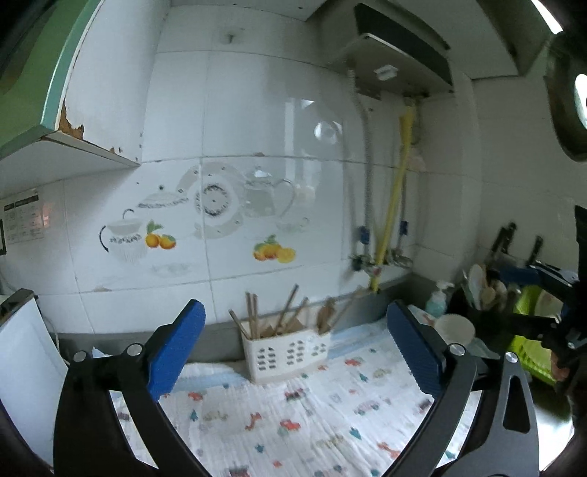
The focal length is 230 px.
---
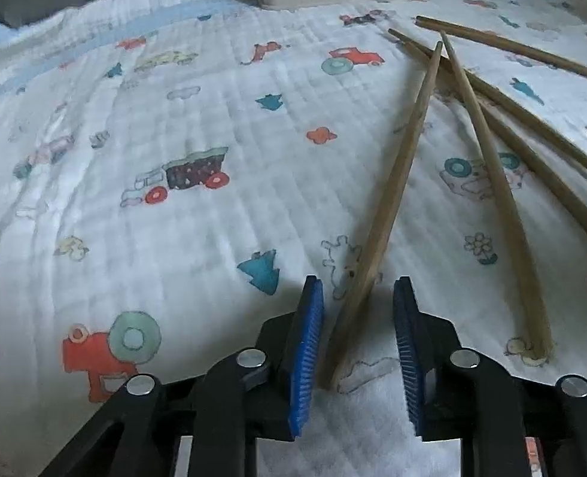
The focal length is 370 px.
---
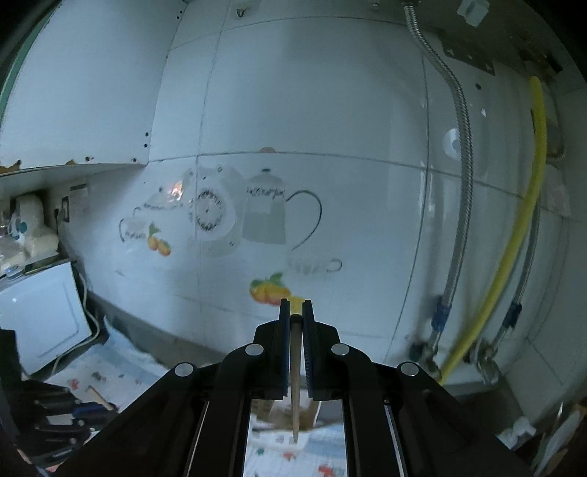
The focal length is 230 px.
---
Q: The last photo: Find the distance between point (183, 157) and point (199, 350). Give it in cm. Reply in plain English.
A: A straight line from point (183, 157) to point (199, 350) would be 36.1 centimeters long.
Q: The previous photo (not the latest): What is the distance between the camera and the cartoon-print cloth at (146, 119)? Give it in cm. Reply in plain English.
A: The distance from the camera to the cartoon-print cloth at (146, 119) is 20.2 centimeters.
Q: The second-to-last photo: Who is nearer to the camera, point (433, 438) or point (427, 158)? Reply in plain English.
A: Comparing point (433, 438) with point (427, 158), the nearer to the camera is point (433, 438).
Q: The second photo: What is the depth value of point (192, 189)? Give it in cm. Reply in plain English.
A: Seen from the camera, point (192, 189) lies at a depth of 16.6 centimeters.
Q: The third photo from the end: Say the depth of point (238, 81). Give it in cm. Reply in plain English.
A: The camera is separated from point (238, 81) by 38.0 centimeters.
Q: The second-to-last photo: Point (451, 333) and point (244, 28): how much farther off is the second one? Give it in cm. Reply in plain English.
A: Taking point (451, 333) as the reference, point (244, 28) is farther away by 18.7 centimeters.
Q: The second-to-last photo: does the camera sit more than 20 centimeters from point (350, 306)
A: No.
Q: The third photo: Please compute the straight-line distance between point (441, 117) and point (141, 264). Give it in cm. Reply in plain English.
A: Going straight from point (441, 117) to point (141, 264) covers 58.3 centimeters.
